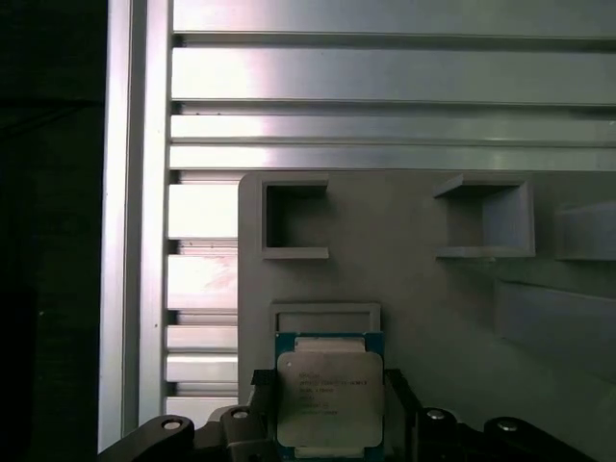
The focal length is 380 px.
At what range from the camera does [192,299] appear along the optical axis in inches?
8.48

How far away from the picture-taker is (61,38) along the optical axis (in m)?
1.063

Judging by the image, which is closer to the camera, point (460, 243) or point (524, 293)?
point (524, 293)

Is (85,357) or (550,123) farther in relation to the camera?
(85,357)

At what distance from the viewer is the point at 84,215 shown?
3.456 ft

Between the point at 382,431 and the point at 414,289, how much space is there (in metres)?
0.081

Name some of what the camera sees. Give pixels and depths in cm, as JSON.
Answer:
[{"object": "cpu", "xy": [327, 397], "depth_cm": 15.0}, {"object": "grey tray", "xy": [423, 319], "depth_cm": 20.9}]

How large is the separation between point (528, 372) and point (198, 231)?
200mm

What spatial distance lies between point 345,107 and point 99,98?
1.076m

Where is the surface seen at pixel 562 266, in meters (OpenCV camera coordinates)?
(0.144, 0.018, 0.212)

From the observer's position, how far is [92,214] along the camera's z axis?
3.457ft

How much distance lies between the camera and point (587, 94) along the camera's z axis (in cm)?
22.1

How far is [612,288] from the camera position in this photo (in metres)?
0.213

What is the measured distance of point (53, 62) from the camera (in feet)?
3.481

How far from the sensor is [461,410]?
20.8 centimetres

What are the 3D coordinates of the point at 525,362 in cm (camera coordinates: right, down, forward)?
(12.1, 7.1, 20.9)

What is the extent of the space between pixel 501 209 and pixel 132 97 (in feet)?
0.694

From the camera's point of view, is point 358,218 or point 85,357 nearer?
point 358,218
